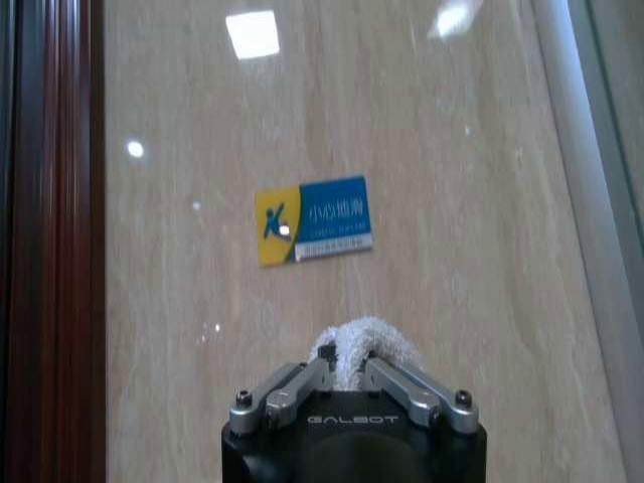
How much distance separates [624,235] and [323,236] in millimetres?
296

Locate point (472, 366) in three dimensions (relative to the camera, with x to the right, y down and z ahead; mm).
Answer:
(141, 86, 315)

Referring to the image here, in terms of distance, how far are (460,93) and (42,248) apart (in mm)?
445

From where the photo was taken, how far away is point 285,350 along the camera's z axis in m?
0.315

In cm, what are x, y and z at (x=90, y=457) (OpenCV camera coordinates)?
(-21.2, 14.0, 29.1)

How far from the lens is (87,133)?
1.082 ft

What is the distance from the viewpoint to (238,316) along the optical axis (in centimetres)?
31.9

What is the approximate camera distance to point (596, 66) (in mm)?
344

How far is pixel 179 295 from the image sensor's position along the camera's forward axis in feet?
1.054

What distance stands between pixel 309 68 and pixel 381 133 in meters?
0.095

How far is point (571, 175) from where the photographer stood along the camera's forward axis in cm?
34.3

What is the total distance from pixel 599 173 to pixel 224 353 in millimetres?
402

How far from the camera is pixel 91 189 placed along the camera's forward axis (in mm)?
324

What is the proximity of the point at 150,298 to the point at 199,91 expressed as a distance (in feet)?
0.559

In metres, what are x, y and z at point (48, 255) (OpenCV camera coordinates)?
(-0.270, 0.005, 0.316)

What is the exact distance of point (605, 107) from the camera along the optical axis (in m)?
0.339

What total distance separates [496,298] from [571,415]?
0.107m

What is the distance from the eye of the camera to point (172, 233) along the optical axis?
0.330m
